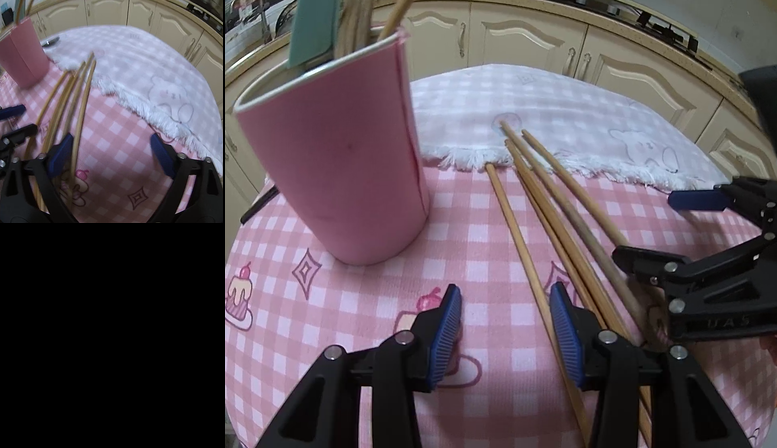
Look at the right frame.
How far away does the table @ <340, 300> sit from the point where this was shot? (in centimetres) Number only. 11
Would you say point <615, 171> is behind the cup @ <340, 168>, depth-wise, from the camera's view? Yes
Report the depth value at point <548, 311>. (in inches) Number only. 5
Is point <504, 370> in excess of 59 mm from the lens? Yes
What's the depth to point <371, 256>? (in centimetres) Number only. 12
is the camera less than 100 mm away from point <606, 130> No
